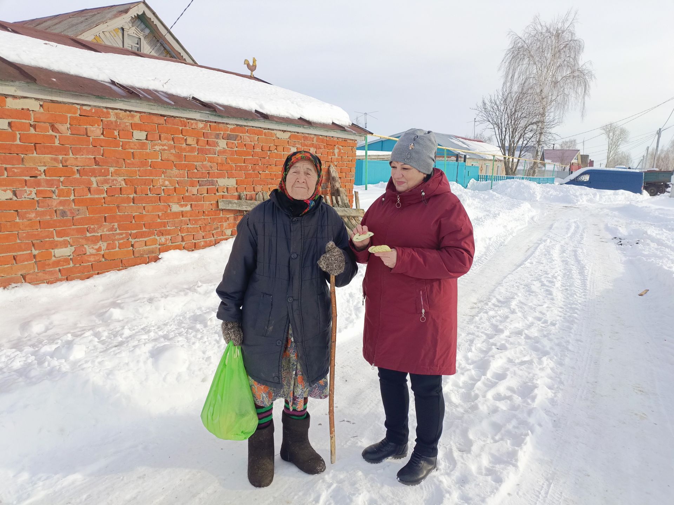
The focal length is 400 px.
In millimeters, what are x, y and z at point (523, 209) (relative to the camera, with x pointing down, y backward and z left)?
(-1357, -12531, -5830)

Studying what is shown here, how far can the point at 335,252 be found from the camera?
6.42 feet

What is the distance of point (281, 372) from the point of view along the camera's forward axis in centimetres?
204

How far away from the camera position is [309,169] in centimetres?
199

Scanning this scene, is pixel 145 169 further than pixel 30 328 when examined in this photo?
Yes

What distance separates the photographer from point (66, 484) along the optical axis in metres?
2.04

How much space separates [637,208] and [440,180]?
1440cm

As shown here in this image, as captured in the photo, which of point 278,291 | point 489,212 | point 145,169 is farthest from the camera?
point 489,212

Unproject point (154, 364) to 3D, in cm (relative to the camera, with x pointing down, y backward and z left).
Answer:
(78, -277, 126)

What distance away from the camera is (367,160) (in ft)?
34.1

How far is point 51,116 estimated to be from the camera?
354 centimetres

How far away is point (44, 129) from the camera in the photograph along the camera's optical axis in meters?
3.50

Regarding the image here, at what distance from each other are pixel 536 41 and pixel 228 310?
29.7 m

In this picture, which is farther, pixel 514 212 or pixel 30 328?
pixel 514 212

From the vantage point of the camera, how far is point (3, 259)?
3328 mm

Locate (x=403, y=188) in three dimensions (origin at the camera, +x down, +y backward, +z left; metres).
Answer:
(-0.33, -2.08, -0.35)

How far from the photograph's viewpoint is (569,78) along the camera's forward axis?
82.2ft

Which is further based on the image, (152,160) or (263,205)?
(152,160)

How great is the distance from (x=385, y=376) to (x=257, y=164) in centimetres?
406

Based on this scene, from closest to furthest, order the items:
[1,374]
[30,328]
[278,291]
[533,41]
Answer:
[278,291], [1,374], [30,328], [533,41]

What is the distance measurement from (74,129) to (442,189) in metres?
3.49

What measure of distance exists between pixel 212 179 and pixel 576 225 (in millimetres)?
9582

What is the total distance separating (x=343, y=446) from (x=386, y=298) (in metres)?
0.99
